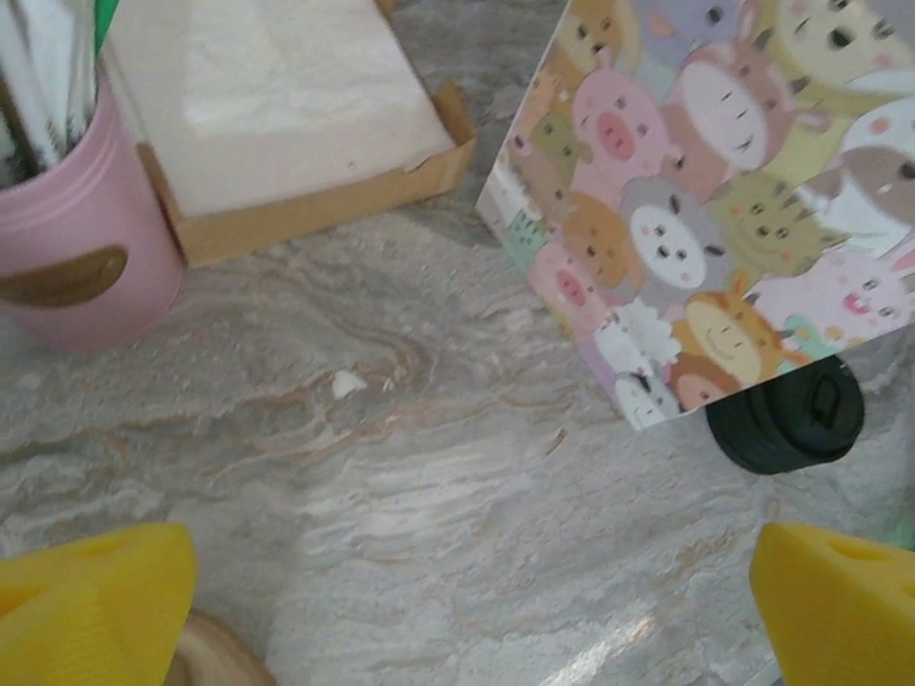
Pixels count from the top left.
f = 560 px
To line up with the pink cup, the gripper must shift left.
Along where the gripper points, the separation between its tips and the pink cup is 179 mm.
